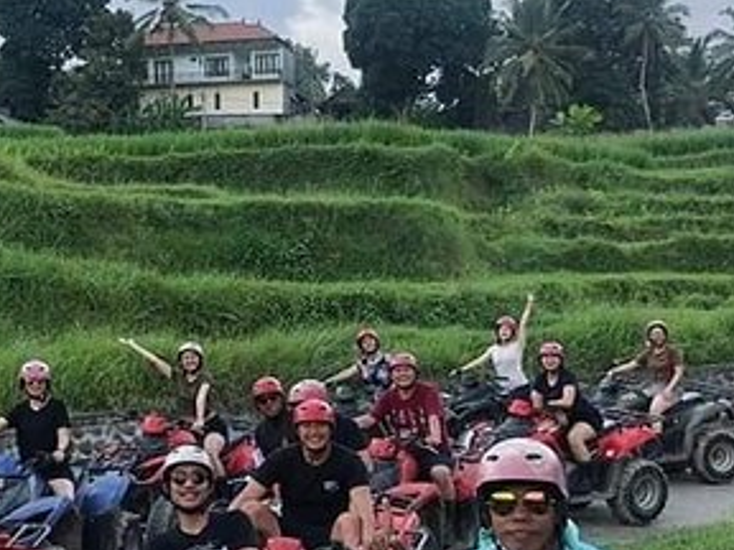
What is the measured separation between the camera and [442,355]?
17.3m

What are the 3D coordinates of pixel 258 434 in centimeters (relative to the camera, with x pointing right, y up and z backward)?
(-73, -108, -892)

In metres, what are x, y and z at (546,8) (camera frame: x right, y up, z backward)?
(6.92, 10.32, -53.57)

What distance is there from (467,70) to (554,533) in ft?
174

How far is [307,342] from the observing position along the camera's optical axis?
56.1 ft

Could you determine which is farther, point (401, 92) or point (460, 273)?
point (401, 92)

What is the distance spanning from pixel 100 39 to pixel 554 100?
17873 mm

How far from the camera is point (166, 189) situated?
2396 centimetres

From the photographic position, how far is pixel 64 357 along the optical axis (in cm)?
1481

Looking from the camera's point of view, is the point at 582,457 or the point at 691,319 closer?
the point at 582,457

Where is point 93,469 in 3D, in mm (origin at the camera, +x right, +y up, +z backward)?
(-2118, -1504, -10074)

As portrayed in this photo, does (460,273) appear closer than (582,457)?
No

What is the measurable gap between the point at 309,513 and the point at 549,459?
115 inches

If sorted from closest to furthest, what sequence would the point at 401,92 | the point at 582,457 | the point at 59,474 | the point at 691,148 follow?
1. the point at 59,474
2. the point at 582,457
3. the point at 691,148
4. the point at 401,92

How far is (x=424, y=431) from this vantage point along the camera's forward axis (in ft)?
31.9

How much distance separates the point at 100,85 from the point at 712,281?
2443 centimetres

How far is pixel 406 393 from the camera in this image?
983cm

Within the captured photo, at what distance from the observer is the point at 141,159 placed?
26.7 m

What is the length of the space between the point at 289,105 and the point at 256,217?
45.4 meters

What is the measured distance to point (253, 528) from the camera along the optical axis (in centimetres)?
554

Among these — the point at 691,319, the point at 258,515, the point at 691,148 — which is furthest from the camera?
the point at 691,148

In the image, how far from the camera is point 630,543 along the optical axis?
33.6 ft

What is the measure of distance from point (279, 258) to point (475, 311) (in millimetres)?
3631
